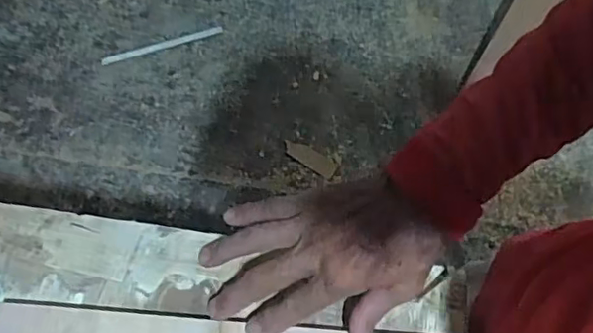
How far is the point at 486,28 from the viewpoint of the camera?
1622 mm

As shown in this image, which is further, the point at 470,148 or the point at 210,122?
the point at 210,122

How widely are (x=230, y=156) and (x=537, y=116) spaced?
108.4 centimetres

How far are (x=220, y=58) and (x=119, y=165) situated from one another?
14.82 inches

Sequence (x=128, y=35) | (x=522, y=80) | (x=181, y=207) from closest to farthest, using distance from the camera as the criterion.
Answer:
(x=522, y=80)
(x=181, y=207)
(x=128, y=35)

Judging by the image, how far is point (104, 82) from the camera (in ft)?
4.73

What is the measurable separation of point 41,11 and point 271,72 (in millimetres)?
598

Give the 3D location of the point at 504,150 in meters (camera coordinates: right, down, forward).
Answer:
(0.139, -0.011, 0.388)

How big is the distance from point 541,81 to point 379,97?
1146mm

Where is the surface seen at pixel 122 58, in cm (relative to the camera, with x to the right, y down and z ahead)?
(-43.3, -26.8, 146.4)

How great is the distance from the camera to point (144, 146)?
1393 mm

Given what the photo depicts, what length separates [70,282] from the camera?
463 mm

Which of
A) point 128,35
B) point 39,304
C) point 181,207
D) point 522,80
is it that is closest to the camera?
point 522,80

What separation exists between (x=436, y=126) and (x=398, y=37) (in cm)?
123.3

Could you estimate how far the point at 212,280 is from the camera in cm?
47.4

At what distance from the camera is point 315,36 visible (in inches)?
61.35

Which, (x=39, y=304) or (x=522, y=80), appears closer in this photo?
(x=522, y=80)

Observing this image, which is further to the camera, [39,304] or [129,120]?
[129,120]

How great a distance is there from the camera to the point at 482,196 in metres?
0.40

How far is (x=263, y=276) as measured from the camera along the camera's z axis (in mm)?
416

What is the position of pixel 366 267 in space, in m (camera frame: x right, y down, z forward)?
(0.046, 0.067, 0.388)

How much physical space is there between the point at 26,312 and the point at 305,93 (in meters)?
1.12

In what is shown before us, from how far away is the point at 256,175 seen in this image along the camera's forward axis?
1.40m
